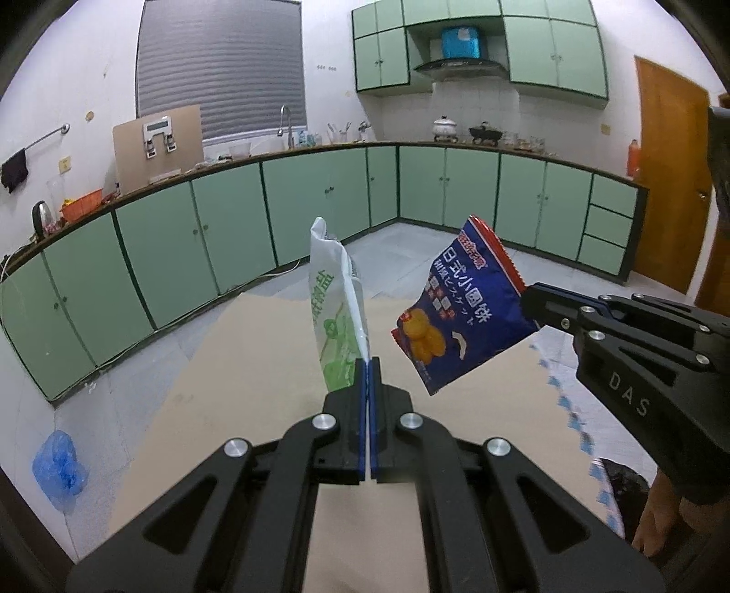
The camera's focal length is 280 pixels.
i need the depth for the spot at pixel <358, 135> 252.2 cm
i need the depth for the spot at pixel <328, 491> 23.0 cm
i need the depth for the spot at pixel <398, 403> 9.1 cm
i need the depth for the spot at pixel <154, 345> 119.1 cm
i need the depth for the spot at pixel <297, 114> 196.3 cm
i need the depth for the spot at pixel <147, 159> 102.8 cm
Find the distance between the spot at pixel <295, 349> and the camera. 41.9 cm
